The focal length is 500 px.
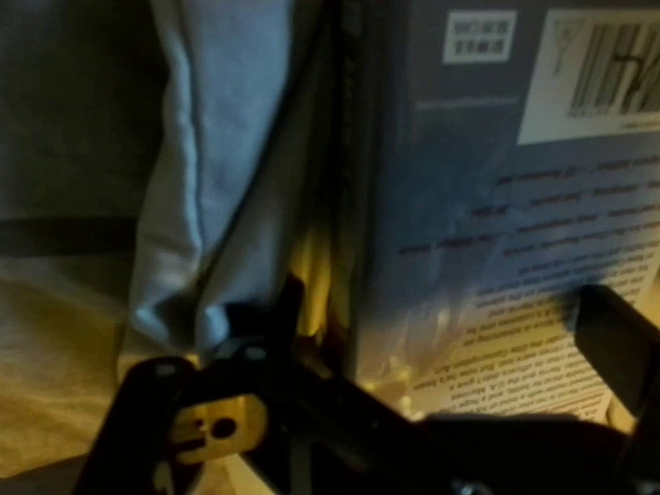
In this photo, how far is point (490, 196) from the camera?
0.124 metres

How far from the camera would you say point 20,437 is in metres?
0.134

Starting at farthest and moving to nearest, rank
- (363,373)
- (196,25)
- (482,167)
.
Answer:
(363,373), (482,167), (196,25)

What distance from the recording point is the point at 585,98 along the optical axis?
118mm

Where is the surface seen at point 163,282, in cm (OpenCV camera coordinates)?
(-3.9, 0.8, 11.9)

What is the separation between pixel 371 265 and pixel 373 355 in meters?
0.029

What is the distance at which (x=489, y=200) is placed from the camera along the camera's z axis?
0.408ft

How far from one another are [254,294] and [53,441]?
0.232ft

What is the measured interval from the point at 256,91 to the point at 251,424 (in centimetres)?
7.4

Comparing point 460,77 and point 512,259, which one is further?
point 512,259

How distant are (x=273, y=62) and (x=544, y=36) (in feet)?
0.189

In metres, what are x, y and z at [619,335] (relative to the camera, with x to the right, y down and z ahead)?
(0.078, 0.024, 0.134)

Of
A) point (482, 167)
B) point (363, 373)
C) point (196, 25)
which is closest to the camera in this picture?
point (196, 25)

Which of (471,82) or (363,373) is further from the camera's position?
(363,373)

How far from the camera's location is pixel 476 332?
0.147m

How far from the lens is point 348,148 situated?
0.115 m

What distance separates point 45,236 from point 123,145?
0.026m

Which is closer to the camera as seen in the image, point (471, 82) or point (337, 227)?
point (471, 82)

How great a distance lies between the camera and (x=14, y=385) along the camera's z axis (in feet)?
0.411

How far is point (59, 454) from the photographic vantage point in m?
0.140

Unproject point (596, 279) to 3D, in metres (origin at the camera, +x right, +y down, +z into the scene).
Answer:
(0.082, 0.010, 0.153)

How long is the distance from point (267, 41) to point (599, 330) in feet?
0.393

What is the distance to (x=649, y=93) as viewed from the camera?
4.84 inches
